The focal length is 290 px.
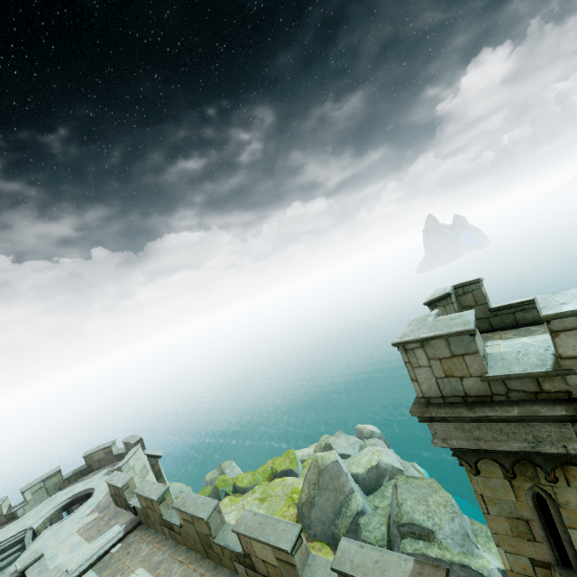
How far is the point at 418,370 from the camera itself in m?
5.17

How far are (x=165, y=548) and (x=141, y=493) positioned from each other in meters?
2.40

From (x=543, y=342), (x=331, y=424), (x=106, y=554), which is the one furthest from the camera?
(x=331, y=424)

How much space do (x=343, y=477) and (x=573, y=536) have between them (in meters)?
20.9

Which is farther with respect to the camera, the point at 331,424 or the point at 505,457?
the point at 331,424

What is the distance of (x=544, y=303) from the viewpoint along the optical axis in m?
4.15

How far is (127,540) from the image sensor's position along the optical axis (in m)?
12.9

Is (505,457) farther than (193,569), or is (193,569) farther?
(193,569)

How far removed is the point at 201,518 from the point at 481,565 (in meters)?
15.6

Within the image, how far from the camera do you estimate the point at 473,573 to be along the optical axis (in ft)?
48.2

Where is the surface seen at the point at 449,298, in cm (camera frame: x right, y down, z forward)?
(396, 26, 711)

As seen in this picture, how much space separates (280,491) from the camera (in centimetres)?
2608

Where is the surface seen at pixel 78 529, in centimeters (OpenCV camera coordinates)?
(-1070, 1231, 1473)

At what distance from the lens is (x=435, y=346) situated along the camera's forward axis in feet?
16.1

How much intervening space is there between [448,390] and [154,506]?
1329cm

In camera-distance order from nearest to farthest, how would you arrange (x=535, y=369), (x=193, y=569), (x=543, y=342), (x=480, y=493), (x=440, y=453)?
(x=535, y=369) < (x=480, y=493) < (x=543, y=342) < (x=193, y=569) < (x=440, y=453)

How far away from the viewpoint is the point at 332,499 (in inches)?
857

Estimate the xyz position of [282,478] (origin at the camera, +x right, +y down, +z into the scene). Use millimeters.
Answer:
(-575, 18635, 28328)

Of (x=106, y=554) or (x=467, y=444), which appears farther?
(x=106, y=554)

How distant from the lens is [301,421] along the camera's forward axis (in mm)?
69125

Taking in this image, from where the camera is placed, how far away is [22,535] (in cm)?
1688

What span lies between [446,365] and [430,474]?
4501cm

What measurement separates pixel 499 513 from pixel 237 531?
22.5ft
